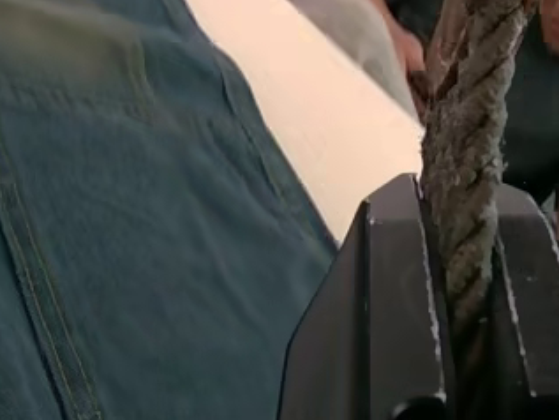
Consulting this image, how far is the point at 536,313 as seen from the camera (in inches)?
2.42

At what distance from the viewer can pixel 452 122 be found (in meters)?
0.071

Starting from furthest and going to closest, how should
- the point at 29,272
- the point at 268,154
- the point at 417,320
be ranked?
1. the point at 268,154
2. the point at 29,272
3. the point at 417,320

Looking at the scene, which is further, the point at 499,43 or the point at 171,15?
the point at 171,15

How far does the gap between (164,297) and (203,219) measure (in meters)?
0.053

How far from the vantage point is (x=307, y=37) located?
0.564 m

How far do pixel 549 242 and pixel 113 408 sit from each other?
17.6 cm

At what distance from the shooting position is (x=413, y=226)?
0.071 metres

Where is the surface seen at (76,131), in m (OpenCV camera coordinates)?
(-0.079, -0.032, 0.284)

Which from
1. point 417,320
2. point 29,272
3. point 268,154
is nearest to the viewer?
point 417,320

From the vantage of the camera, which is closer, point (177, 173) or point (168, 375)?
point (168, 375)

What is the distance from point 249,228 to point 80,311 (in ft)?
0.351

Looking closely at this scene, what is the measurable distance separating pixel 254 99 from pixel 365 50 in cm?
27.8

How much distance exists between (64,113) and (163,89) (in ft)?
0.233

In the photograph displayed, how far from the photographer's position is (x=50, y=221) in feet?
0.814

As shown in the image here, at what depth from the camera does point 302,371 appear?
0.064m

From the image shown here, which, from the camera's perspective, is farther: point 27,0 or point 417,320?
point 27,0

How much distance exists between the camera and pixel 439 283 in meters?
0.067

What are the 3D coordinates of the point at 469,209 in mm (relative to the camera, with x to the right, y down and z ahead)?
(19, 0, 69)

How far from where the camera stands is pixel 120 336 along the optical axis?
23.8 cm

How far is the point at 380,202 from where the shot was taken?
76 mm

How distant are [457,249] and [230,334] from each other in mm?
210

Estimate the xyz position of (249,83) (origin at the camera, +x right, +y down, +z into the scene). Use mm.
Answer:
(-17, -75, 410)
